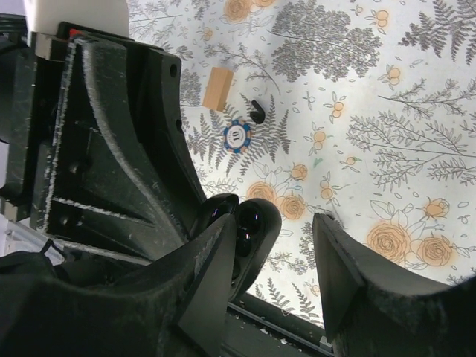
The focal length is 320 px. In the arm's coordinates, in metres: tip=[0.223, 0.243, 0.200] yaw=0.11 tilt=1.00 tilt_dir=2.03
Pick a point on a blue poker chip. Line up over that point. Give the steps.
Blue poker chip: at (238, 133)
Going straight down, the gripper lands at: (368, 206)
Error right in the picture ≈ -0.151 m
Error up in the picture ≈ 0.087 m
Picture right, in the arm's axes = (cos(yaw), sin(yaw)) = (cos(0.11), sin(0.11)) = (0.994, 0.110)
Picture up, in the arm's axes = (-sin(yaw), cos(yaw)) = (-0.110, 0.994)
Move = error right * picture right + error up * picture up = -0.151 * (0.994, 0.110) + 0.087 * (-0.110, 0.994) = (-0.160, 0.070) m
Target = tip + move = (0.223, 0.243) + (-0.160, 0.070) = (0.063, 0.313) m
Distance to move = sqrt((-0.160)^2 + 0.070^2) = 0.175 m
Already lined up (within 0.02 m)? 0.175 >= 0.02, so no
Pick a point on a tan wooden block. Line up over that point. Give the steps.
Tan wooden block: at (220, 78)
Going straight down, the gripper lands at: (368, 206)
Error right in the picture ≈ -0.169 m
Error up in the picture ≈ 0.153 m
Picture right, in the arm's axes = (cos(yaw), sin(yaw)) = (cos(0.11), sin(0.11)) = (0.994, 0.110)
Picture up, in the arm's axes = (-sin(yaw), cos(yaw)) = (-0.110, 0.994)
Move = error right * picture right + error up * picture up = -0.169 * (0.994, 0.110) + 0.153 * (-0.110, 0.994) = (-0.185, 0.133) m
Target = tip + move = (0.223, 0.243) + (-0.185, 0.133) = (0.038, 0.376) m
Distance to move = sqrt((-0.185)^2 + 0.133^2) = 0.228 m
Already lined up (within 0.02 m)? 0.228 >= 0.02, so no
